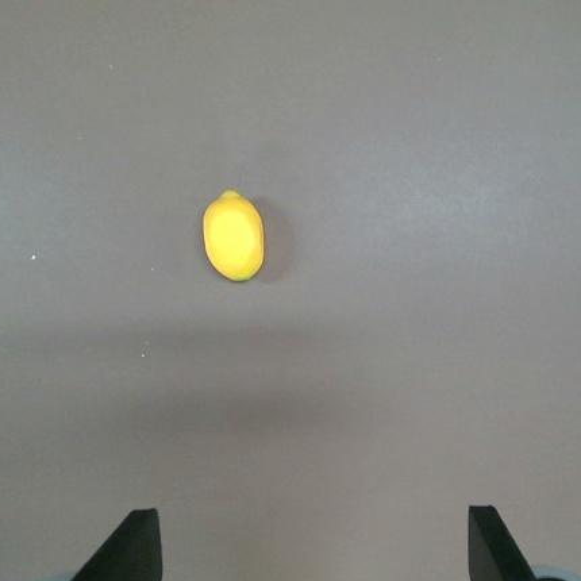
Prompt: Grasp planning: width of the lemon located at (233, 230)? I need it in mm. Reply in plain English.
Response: The width of the lemon located at (233, 230) is 57 mm.

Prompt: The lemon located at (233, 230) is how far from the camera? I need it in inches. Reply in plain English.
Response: From the viewpoint of this photo, the lemon located at (233, 230) is 20.1 in away.

